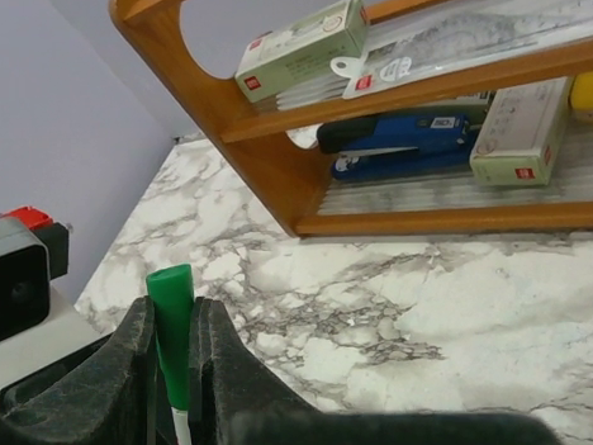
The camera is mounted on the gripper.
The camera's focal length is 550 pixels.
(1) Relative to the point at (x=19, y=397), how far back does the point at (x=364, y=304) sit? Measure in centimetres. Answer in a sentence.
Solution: The depth gap between the point at (x=19, y=397) and the farther point at (x=364, y=304) is 33.2 cm.
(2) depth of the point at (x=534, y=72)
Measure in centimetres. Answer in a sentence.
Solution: The estimated depth of the point at (x=534, y=72) from the camera is 35.0 cm.
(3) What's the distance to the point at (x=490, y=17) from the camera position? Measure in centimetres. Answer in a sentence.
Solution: From the lens, the point at (x=490, y=17) is about 40.5 cm away.
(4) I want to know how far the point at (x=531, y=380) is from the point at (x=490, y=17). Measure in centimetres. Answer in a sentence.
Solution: The straight-line distance between the point at (x=531, y=380) and the point at (x=490, y=17) is 24.8 cm.
